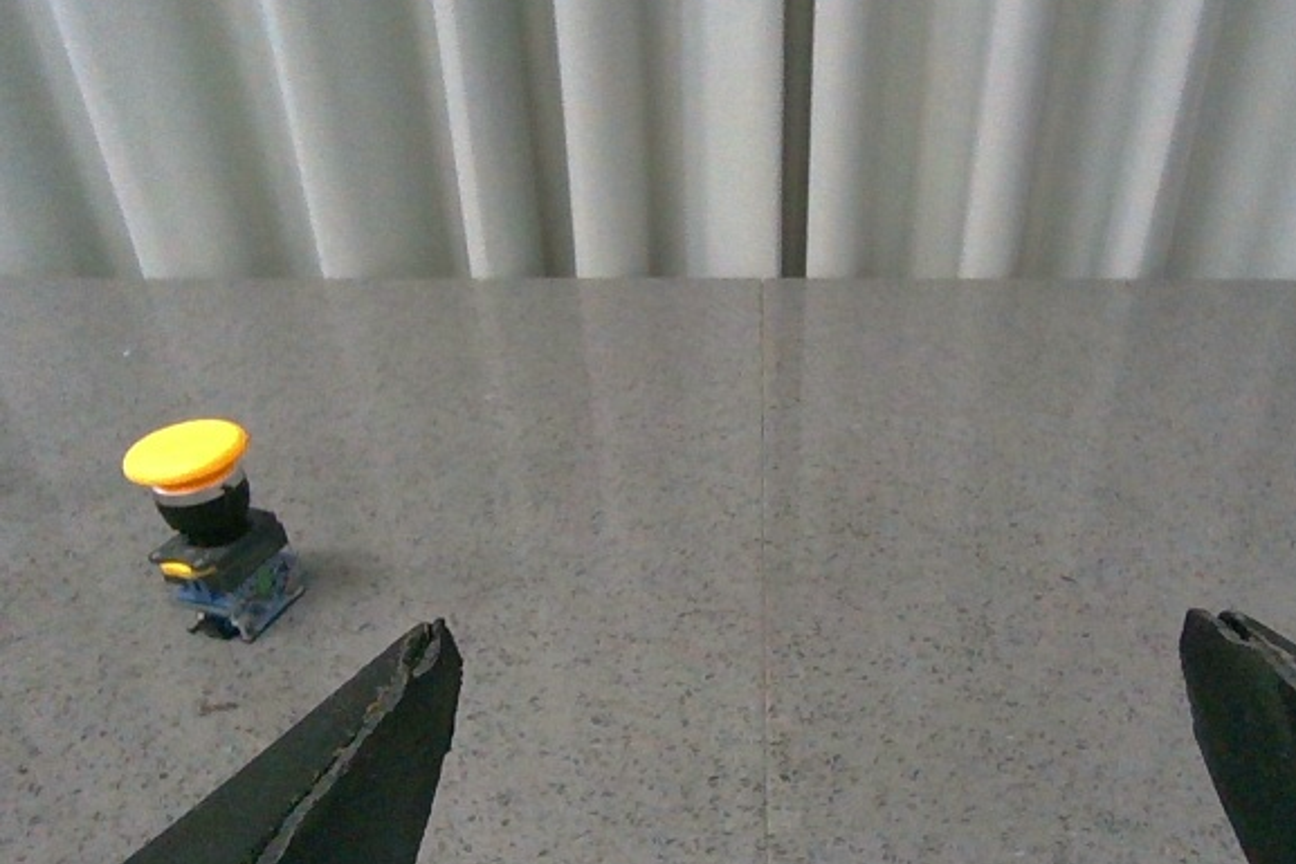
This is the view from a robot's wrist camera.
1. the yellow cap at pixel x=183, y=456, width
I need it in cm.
3.8
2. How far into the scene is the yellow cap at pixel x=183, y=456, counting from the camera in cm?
30.3
